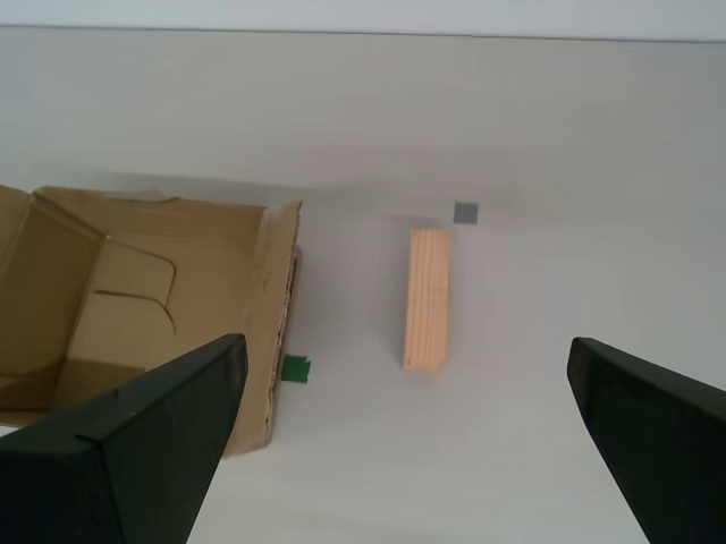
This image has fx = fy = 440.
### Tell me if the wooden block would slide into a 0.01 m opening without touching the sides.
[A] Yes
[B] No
[B] No

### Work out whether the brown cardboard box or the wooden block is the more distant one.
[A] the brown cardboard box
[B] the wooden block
[A] the brown cardboard box

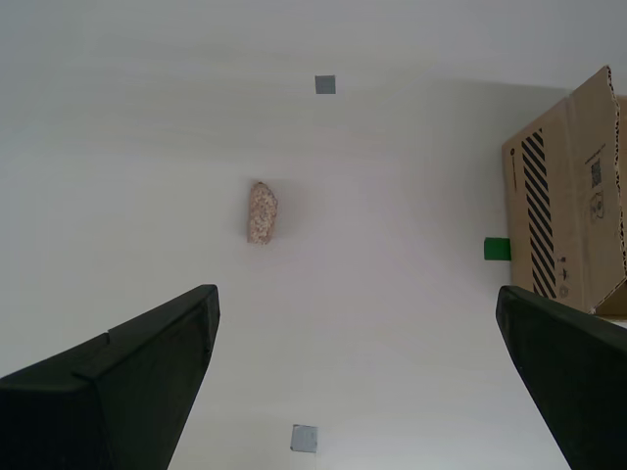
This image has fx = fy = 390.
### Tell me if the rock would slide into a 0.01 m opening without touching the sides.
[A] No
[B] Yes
[A] No

